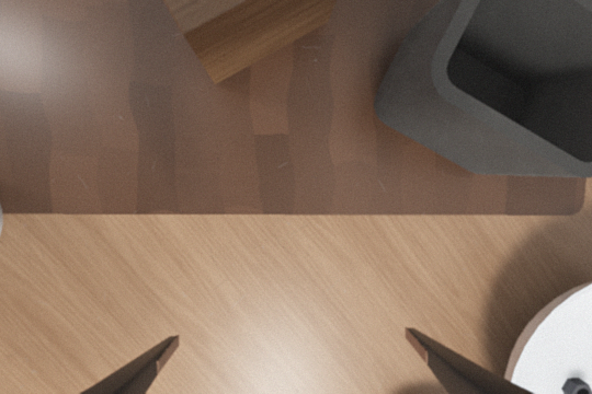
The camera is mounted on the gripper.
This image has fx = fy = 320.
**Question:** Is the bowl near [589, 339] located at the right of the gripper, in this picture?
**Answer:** Yes

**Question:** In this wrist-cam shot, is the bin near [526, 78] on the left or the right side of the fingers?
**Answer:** right

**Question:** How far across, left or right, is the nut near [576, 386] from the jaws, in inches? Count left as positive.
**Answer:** -8.2

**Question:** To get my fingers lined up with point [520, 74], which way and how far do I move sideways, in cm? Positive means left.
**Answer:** -14.7

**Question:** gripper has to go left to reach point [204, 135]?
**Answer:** Yes

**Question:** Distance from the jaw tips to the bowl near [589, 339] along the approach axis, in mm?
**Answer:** 89

